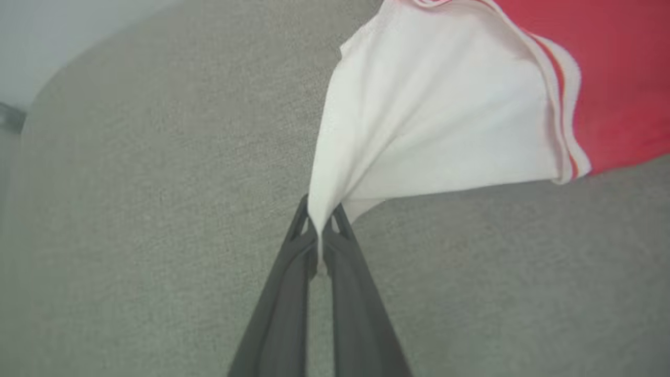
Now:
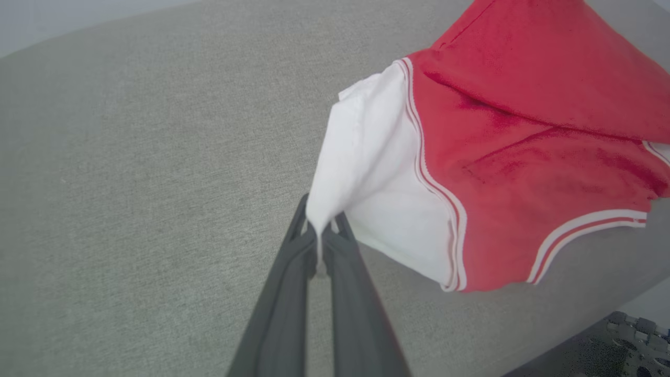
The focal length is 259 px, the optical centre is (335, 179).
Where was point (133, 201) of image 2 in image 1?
[233, 242]
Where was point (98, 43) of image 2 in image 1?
[156, 39]
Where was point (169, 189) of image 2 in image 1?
[274, 224]
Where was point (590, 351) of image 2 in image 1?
out of view
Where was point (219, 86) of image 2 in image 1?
[311, 76]
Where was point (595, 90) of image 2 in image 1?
out of view
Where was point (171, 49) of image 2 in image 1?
[241, 34]
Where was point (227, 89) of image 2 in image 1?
[323, 79]
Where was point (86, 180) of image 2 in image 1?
[173, 215]
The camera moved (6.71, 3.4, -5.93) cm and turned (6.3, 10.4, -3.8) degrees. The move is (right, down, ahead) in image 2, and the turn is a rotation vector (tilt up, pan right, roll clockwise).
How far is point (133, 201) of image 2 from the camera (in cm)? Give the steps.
Same point in image 1: (233, 242)
Lens distortion: small
Without the rotation = (233, 242) rotated by (-6.3, -10.4, 3.8) degrees = (163, 272)
Disparity in y = 272 - 201 = 71 px
Pixels from centre = 272 - 179 = 93 px
Depth = (focal length × move down - pixels from centre × move ahead) / disparity = (259 × 3.4 - 93 × (-5.93)) / 71 = (880.6 - (-551.49)) / 71 = 1432.09 / 71 = 20.2 cm
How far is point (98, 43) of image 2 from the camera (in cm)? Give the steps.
Same point in image 1: (156, 39)
Lens distortion: too large to triangulate
Depth by eye ≈ 30.0 cm
